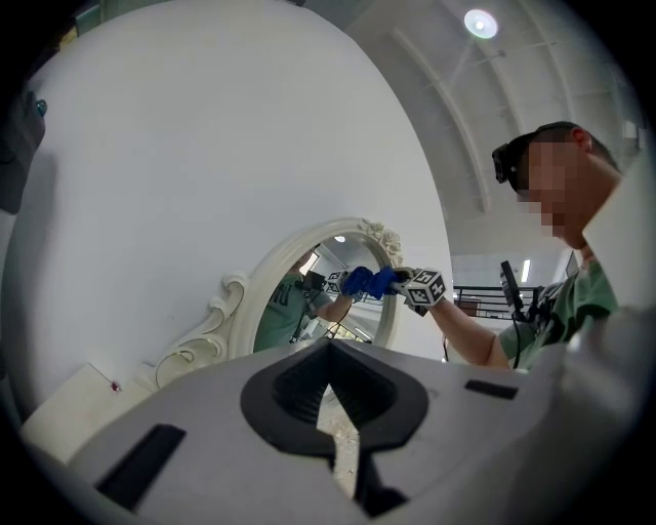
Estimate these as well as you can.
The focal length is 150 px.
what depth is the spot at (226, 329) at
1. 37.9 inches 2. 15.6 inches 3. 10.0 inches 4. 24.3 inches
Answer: 3.
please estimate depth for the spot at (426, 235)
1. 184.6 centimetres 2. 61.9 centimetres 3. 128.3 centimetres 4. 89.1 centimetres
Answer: 4.
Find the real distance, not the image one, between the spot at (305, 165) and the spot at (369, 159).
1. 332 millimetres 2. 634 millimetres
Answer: 1.
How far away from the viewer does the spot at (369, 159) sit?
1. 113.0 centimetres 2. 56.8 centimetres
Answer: 2.
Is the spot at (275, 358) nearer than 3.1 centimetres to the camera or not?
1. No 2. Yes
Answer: 1.
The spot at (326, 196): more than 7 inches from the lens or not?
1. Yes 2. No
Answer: 1.
